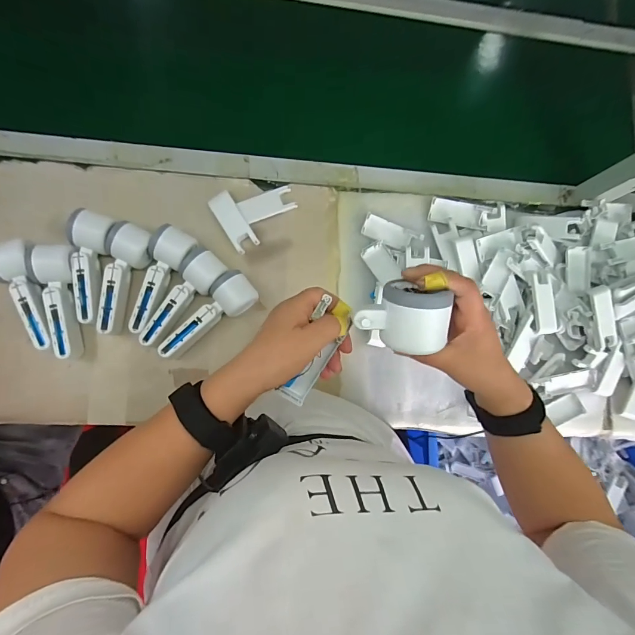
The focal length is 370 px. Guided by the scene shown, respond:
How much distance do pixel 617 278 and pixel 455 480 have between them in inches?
22.10

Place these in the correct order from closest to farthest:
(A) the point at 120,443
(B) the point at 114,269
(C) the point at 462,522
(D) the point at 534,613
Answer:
(D) the point at 534,613, (C) the point at 462,522, (A) the point at 120,443, (B) the point at 114,269

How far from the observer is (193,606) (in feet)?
0.591

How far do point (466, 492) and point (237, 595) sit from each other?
16.5 centimetres

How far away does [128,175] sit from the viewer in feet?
1.912

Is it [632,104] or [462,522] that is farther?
[632,104]

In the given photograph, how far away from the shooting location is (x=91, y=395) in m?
0.564

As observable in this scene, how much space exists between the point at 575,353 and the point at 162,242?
686 millimetres

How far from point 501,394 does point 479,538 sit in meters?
0.148

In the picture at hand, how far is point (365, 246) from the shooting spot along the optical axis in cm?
61.8

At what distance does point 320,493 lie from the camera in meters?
0.227

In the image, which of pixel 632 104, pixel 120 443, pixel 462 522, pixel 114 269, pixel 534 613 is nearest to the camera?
pixel 534 613

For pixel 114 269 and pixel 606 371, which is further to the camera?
pixel 606 371

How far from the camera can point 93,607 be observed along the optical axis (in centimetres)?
19.9

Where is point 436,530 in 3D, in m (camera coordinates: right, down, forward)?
(0.073, 0.131, 0.226)

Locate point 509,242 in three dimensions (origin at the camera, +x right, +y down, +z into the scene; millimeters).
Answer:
(317, -124, 607)

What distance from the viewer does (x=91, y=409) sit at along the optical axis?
1.843 ft

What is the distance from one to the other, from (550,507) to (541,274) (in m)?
0.378

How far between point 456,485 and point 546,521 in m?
0.177

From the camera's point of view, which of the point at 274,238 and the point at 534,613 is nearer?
the point at 534,613

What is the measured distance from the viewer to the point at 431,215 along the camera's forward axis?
0.628 meters

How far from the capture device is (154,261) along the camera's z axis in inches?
22.27

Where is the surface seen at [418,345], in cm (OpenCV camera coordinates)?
(8.8, 2.4, 32.2)
